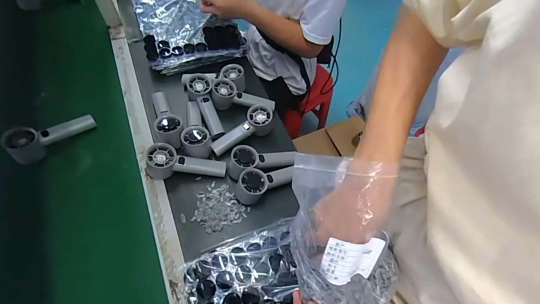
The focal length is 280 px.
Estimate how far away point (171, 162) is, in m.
0.56
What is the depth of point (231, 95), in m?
0.67
